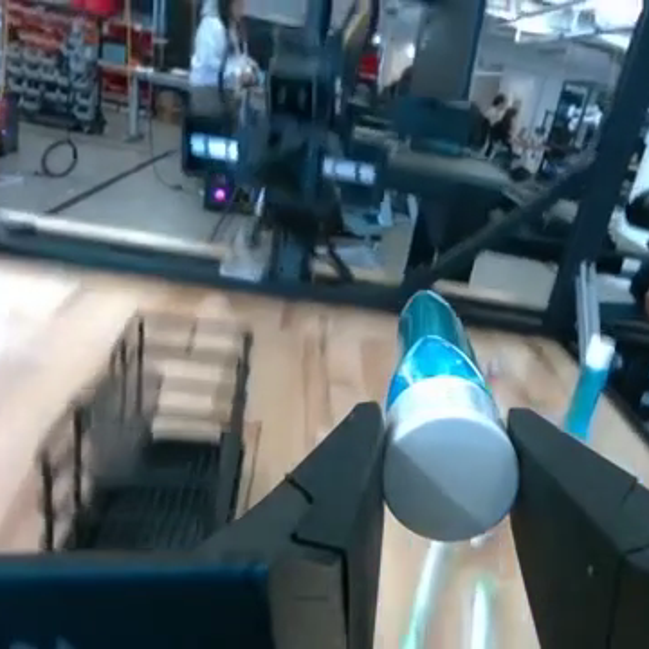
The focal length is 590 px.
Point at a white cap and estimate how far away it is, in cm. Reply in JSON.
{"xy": [449, 457], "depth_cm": 9.0}
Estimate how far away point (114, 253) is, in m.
0.799
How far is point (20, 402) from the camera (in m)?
0.497
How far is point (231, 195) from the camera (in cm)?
57.5
